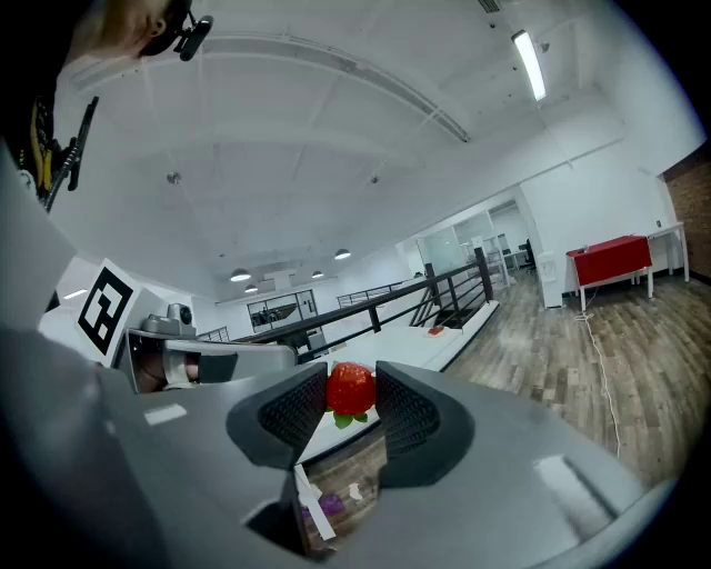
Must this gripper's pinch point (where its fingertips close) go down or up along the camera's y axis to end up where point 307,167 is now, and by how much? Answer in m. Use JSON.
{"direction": "up", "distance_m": 2.379}

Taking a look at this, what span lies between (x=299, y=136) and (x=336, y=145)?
0.692m

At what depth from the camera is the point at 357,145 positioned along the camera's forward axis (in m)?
2.654

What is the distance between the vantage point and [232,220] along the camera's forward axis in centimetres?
359.5

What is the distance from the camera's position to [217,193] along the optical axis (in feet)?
8.744

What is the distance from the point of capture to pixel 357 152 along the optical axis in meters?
2.841

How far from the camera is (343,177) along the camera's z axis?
11.404 ft

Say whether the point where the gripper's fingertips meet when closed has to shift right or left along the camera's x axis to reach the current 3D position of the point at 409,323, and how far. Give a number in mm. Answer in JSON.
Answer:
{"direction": "right", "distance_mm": 1237}

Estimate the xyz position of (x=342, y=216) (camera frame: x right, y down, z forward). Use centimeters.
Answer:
(-38.4, -204.0, 497.4)

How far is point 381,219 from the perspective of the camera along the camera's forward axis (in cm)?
516.4

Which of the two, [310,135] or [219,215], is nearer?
[310,135]

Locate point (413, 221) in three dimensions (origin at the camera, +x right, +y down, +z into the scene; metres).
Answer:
(1.580, -1.626, 4.231)

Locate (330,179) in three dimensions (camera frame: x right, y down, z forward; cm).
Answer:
(-55.8, -232.7, 343.3)

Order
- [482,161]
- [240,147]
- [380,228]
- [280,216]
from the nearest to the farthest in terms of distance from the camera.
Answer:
1. [240,147]
2. [482,161]
3. [280,216]
4. [380,228]

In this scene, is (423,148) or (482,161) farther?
(423,148)

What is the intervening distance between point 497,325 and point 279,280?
6.952 m

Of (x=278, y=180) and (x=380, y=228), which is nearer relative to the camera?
(x=278, y=180)

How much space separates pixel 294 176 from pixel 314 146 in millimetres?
835

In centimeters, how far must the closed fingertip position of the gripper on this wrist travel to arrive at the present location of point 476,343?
257.8

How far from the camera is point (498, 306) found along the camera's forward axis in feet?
9.221

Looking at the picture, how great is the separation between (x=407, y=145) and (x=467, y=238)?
11.689 feet

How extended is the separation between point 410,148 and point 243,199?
3806 millimetres

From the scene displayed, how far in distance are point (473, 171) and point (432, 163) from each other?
1.034 metres

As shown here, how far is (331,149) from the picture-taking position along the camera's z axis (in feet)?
8.684

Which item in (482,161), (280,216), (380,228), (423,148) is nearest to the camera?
(482,161)

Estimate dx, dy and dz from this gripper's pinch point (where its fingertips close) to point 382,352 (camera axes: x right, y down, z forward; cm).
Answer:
(16.3, 34.9, 79.5)

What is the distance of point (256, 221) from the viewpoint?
3.989 meters
